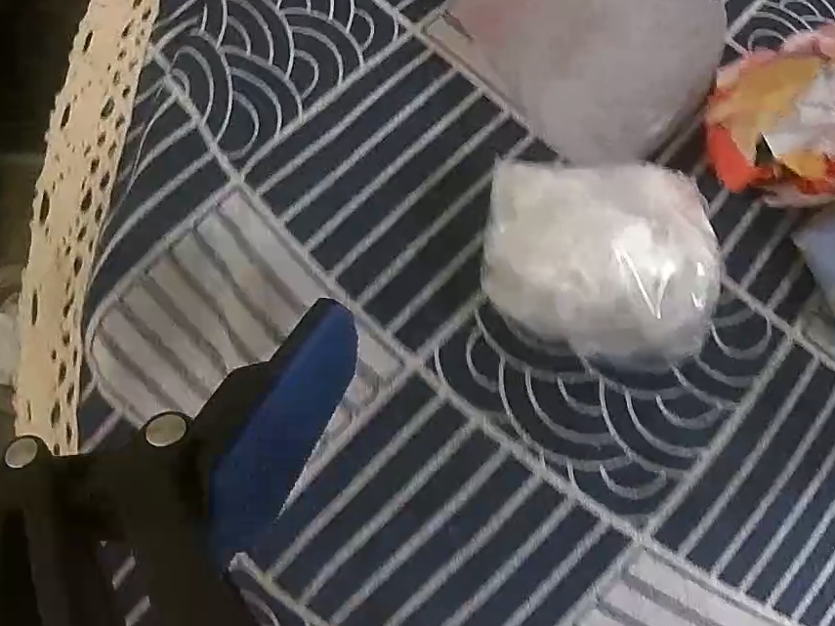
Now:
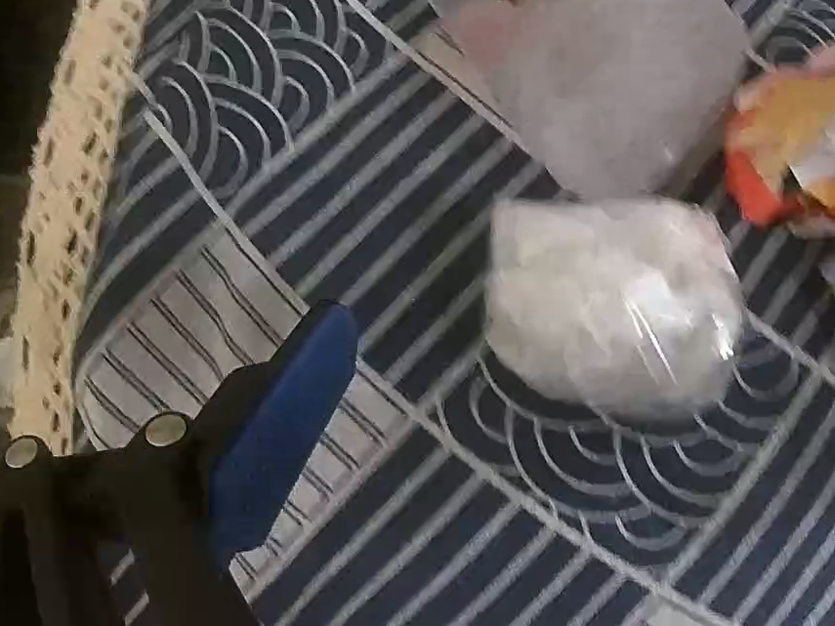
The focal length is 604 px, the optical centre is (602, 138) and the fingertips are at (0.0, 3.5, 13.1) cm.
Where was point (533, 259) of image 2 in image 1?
[530, 211]
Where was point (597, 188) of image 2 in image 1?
[587, 155]
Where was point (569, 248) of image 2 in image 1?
[563, 201]
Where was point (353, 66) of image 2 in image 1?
[362, 43]
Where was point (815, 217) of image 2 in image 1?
[788, 186]
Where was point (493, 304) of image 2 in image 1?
[491, 254]
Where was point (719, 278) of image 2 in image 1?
[698, 232]
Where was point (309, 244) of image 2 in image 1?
[317, 202]
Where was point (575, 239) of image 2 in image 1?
[568, 194]
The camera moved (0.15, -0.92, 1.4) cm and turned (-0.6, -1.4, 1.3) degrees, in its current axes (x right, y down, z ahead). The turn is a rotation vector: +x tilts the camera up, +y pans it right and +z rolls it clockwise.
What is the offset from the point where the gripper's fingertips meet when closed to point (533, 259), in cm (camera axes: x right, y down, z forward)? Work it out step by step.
Same point in image 1: (530, 211)
Lens distortion: small
Without the rotation = (530, 211) rotated by (0.6, 1.4, -1.3) degrees = (547, 206)
Shift in y = 206 - 259 = -53 px
Pixels from centre = 206 - 138 = 68 px
Depth = (focal length * move down - pixels from centre * move ahead) / shift = (604 * (-0.92) - 68 * 1.4) / (-53) = (-555.68 - 95.2) / (-53) = -650.88 / (-53) = 12.3 cm
Right of the camera = (x - centre x) * depth / focal length = (533 - 602) * 12.3 / 604 = -1.4 cm
Down from the camera = (y - centre y) * depth / focal length = (259 - 138) * 12.3 / 604 = 2.5 cm
Offset = (right, down, depth) - fingertips = (-1.4, 2.5, 12.3) - (0.0, 3.5, 13.1) = (-1.4, -1.0, -0.8) cm
Between the fingers? maybe
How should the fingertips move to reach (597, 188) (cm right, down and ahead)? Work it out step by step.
Same point in image 1: (587, 155)
Lens distortion: small
Without the rotation = (587, 155) rotated by (0.6, 1.4, -1.3) degrees = (602, 149)
Shift in y = 149 - 188 = -39 px
Pixels from centre = 149 - 138 = 11 px
Depth = (focal length * move down - pixels from centre * move ahead) / shift = (604 * (-0.92) - 11 * 1.4) / (-39) = (-555.68 - 15.4) / (-39) = -571.08 / (-39) = 14.6 cm
Right of the camera = (x - centre x) * depth / focal length = (597 - 602) * 14.6 / 604 = -0.1 cm
Down from the camera = (y - centre y) * depth / focal length = (188 - 138) * 14.6 / 604 = 1.2 cm
Offset = (right, down, depth) - fingertips = (-0.1, 1.2, 14.6) - (0.0, 3.5, 13.1) = (-0.1, -2.3, 1.5) cm
Between the fingers? no
